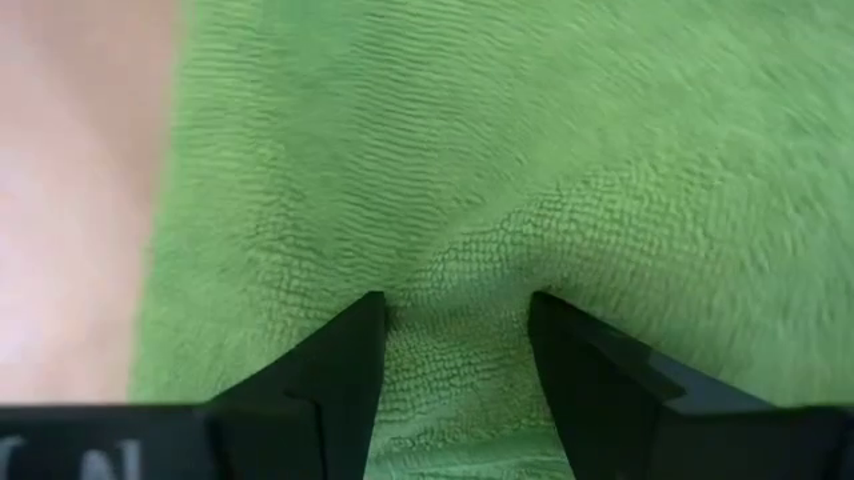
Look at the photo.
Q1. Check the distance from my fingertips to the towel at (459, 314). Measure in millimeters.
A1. Around 4 mm, I'd say.

